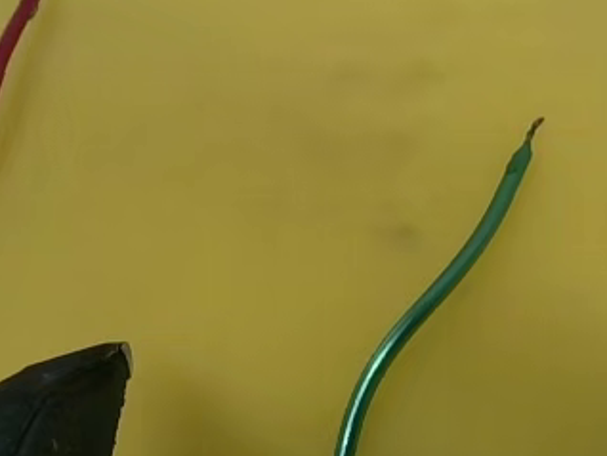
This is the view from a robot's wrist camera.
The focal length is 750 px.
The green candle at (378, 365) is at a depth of 0.117 m.
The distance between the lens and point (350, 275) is 0.126 m.
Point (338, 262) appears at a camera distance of 0.128 m.
